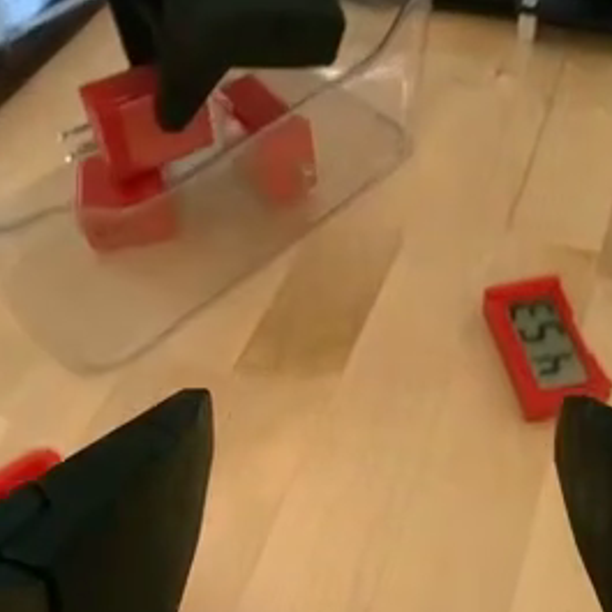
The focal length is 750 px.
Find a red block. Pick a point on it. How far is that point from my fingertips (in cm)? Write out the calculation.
Where the fingertips would meet: pixel (381, 425), depth ≈ 11.0 cm
Red block: pixel (137, 146), depth ≈ 36.3 cm
Ahead = object depth - fingertip depth = 36.3 - 11.0 = 25.3 cm
Right of the fingertips ≈ -9.5 cm
Down from the fingertips ≈ -9.1 cm
Straight-line distance = sqrt(ahead^2 + right^2 + down^2) = sqrt(25.3^2 + (-9.5)^2 + (-9.1)^2) = 28.5 cm
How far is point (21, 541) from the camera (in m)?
0.06
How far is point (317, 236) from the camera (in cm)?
38.9
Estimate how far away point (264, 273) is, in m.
0.38
